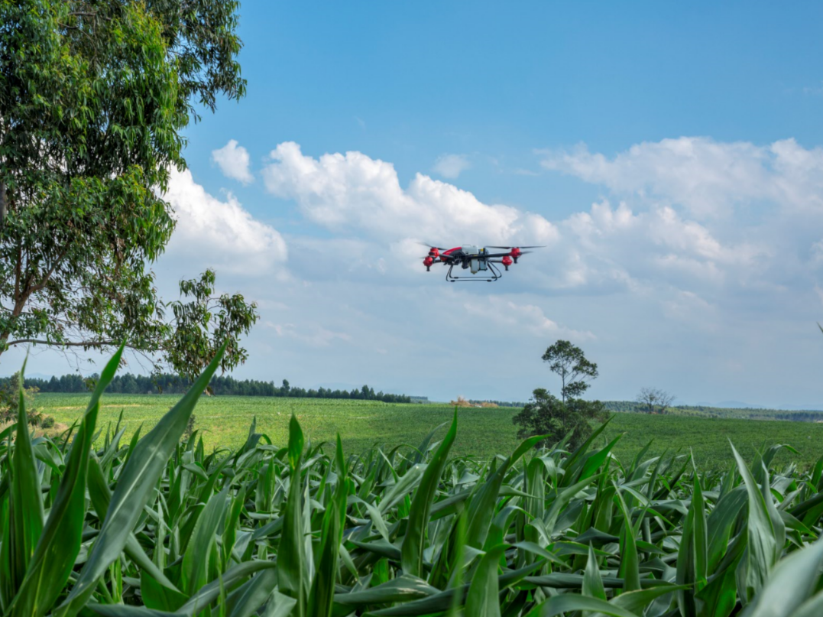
The green leaf near (x=21, y=511) appears at a camera distance of 1.89m.
